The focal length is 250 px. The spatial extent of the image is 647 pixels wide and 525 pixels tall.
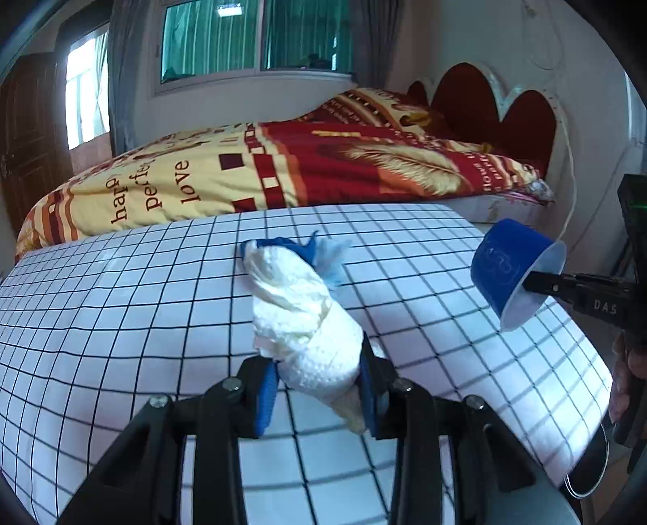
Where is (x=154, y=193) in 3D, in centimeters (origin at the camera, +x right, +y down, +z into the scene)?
(-32.9, -16.7, 40.6)

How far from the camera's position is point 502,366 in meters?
0.184

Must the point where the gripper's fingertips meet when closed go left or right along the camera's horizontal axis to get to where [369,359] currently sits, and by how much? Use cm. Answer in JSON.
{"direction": "right", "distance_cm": 2.1}

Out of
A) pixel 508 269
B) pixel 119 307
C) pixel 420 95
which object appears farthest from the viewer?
pixel 420 95

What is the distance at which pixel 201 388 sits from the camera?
0.173 meters

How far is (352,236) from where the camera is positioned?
0.373m

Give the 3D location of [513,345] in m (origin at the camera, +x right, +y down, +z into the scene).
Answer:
(0.217, 0.077, 0.201)

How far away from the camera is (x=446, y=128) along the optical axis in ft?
3.724

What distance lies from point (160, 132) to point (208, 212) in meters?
1.669

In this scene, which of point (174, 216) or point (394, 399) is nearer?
point (394, 399)

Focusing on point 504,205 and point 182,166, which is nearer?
point 182,166

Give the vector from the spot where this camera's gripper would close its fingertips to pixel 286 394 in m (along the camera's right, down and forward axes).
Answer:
(-0.023, 0.058, 0.046)

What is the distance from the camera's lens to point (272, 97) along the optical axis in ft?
4.840

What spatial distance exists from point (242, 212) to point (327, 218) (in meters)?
0.158

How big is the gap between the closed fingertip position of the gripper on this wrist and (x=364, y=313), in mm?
128

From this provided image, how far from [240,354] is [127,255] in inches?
11.39

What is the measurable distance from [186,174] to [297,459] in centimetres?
48.2

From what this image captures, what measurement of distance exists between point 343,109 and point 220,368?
5.239ft

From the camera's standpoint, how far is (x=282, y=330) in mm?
93

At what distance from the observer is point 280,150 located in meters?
0.469

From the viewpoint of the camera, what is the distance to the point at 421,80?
4.291ft

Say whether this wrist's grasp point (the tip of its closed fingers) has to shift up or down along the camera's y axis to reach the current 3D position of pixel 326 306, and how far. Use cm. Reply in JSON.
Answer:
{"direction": "up", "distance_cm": 2.2}

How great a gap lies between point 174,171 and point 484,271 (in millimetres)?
516

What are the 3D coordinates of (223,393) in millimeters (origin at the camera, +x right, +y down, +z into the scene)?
(-30, 38, 69)

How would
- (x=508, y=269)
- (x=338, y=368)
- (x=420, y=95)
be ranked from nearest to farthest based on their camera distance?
(x=338, y=368)
(x=508, y=269)
(x=420, y=95)

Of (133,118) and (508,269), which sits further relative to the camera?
(133,118)

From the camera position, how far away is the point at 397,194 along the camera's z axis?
1.623 ft
